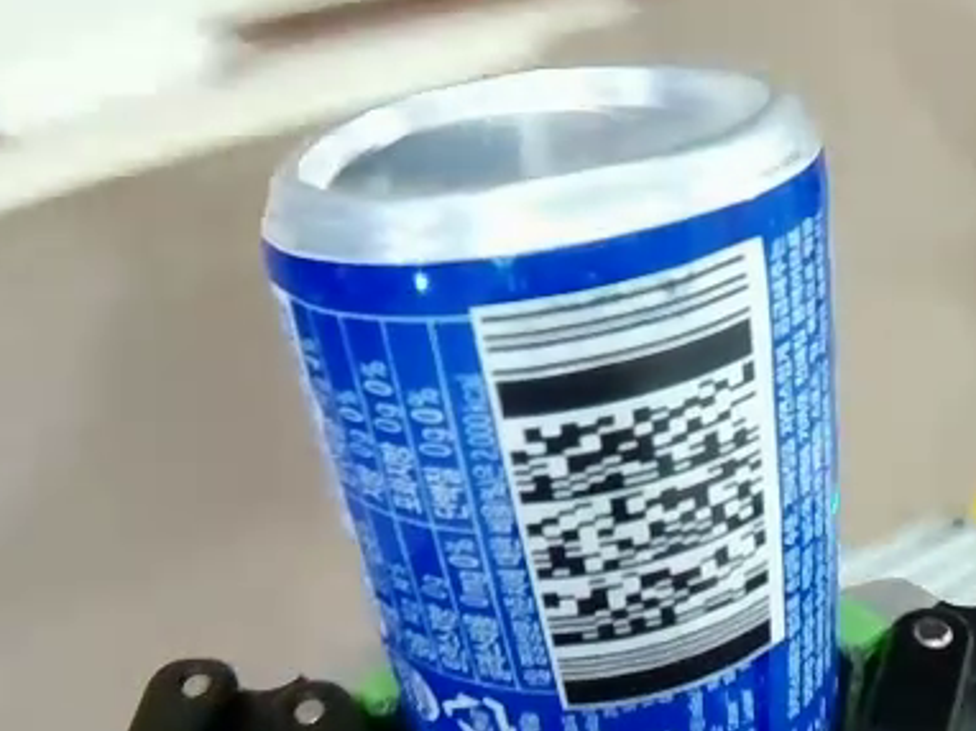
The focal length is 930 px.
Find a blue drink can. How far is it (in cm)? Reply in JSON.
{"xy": [550, 279], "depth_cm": 7.5}
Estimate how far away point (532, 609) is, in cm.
8.6
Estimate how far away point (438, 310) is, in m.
0.077
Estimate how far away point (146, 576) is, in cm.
43.6
